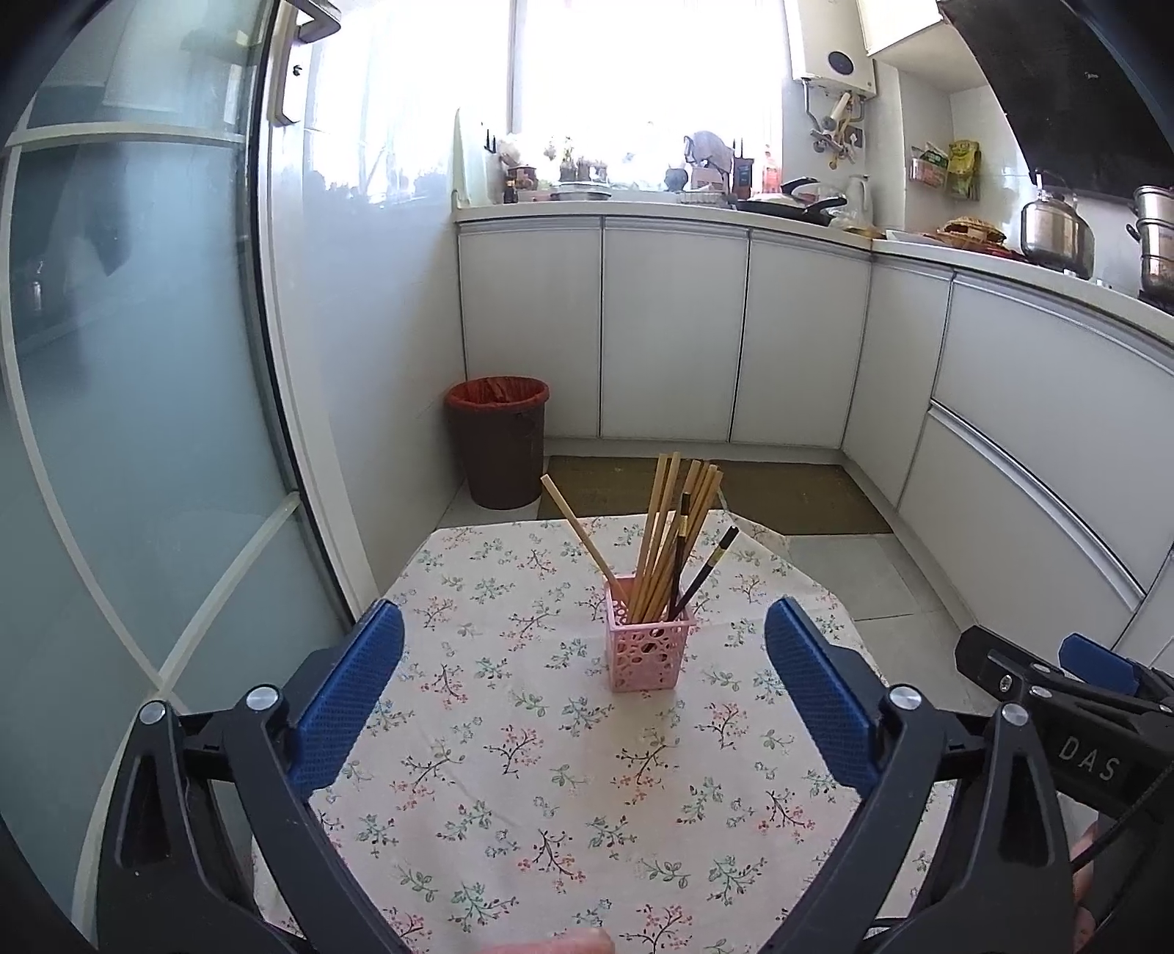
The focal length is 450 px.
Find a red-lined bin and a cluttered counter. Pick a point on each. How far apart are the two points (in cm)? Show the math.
Red-lined bin: at (499, 439), depth ≈ 108.5 cm
Cluttered counter: at (660, 209), depth ≈ 102.2 cm
Difference in the image plane ≈ 73.2 cm
Depth difference = 108.5 - 102.2 = 6.3 cm
Total distance = √(difference in the image plane² + depth difference²) = √(73.2² + 6.3²) = 73.5 cm
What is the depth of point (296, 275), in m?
0.348
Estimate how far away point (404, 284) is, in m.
0.834
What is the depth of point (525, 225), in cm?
107.1
